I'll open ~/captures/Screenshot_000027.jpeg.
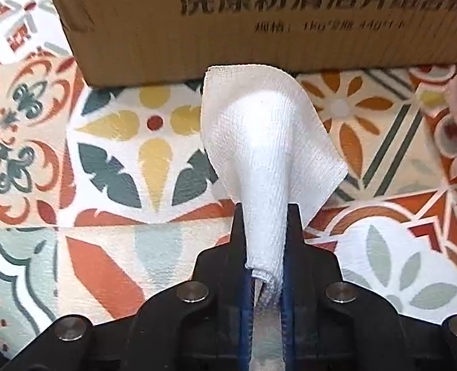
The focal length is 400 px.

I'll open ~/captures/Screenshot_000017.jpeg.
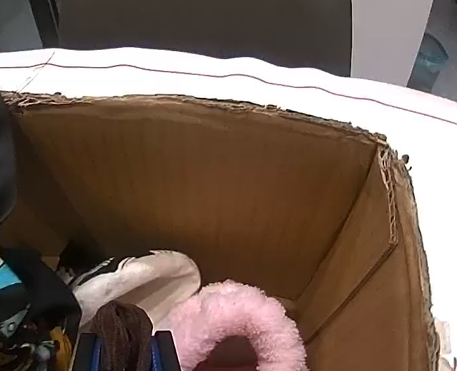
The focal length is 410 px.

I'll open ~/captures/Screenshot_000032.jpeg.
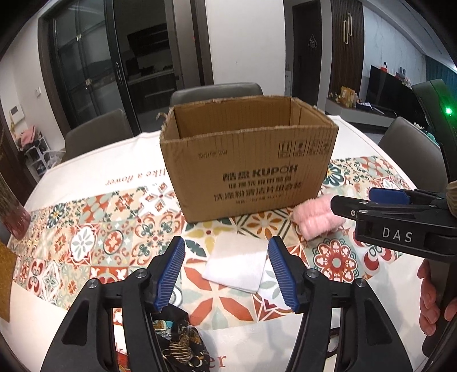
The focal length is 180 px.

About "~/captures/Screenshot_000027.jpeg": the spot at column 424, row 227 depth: 16.4 centimetres
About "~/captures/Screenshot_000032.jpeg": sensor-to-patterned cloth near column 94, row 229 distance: 28.6 centimetres
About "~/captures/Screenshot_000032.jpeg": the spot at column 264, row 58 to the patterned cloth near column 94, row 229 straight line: 145.8 centimetres
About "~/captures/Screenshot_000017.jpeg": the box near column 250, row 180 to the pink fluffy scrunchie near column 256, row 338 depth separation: 2.5 centimetres
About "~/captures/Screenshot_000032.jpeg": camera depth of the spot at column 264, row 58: 102.7 centimetres
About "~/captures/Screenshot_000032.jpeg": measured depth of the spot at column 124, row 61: 228.2 centimetres
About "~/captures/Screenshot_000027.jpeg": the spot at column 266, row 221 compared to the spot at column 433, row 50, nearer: the spot at column 266, row 221
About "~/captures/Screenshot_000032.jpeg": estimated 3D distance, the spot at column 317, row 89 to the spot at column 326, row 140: 284.3 centimetres
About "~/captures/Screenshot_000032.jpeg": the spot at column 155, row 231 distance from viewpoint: 28.0 centimetres
